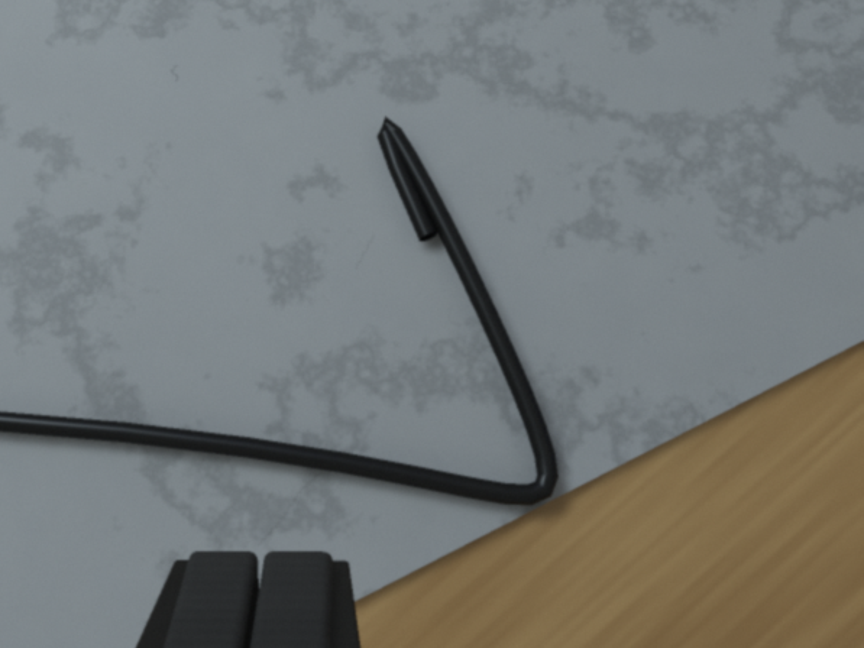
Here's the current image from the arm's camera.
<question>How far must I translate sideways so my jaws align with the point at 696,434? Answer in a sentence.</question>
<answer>Lining my fingers up with the point at 696,434 takes a sideways move of 0.103 m right.</answer>
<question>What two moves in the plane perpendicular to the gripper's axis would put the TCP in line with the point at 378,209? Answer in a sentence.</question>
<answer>To line the gripper up with the point at 378,209, it should move 0.018 m right and 0.006 m up.</answer>
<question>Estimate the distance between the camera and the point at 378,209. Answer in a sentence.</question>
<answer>The camera sees the point at 378,209 at a depth of 0.262 m.</answer>
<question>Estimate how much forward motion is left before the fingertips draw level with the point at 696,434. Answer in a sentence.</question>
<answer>The fingertips would come level with the point at 696,434 after a forward move of 0.132 m.</answer>
